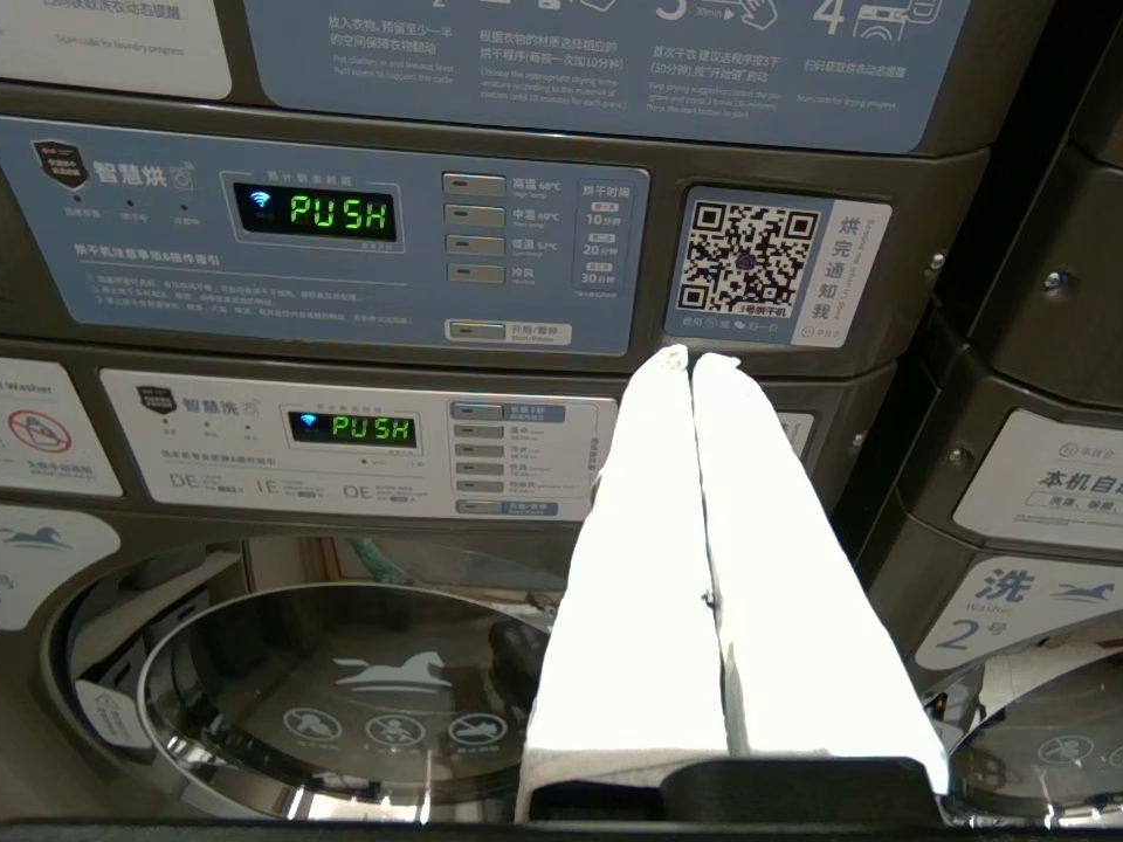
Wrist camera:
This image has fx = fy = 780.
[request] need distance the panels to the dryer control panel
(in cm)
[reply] 4.3 centimeters.
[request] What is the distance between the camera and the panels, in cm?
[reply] 37.3 centimeters.
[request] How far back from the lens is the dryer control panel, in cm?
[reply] 35.5 centimeters.
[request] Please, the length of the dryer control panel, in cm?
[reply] 28.0 centimeters.
